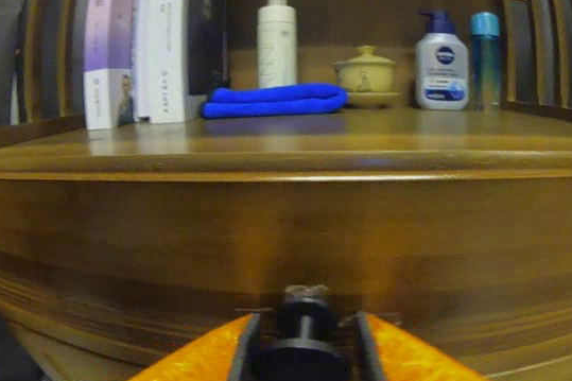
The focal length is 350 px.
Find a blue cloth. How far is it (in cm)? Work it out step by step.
Position in the image: (313, 97)
Opposite edges: (203, 104), (346, 97)
Span in the image = √((346 − 203)² + (104 − 97)²) = 143 px
Physical span ≈ 13.2 cm
Distance from the camera = focal length × physical span / span in the image = 350 × 13.2 / 143 = 32.3 cm
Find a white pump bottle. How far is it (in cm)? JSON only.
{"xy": [275, 36], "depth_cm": 33.9}
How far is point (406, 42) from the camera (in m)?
0.432
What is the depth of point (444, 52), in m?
0.350
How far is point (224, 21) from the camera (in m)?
0.399
